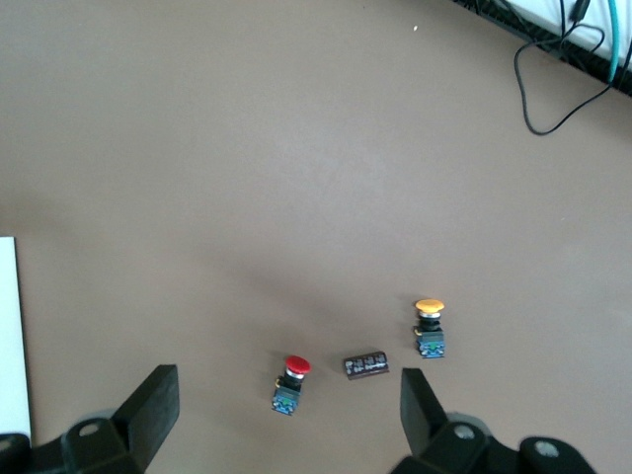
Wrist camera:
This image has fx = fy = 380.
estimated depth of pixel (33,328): 23 inches.
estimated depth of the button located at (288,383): 22 inches.
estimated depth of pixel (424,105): 22 inches.
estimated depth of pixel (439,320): 23 inches.
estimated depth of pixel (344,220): 22 inches.
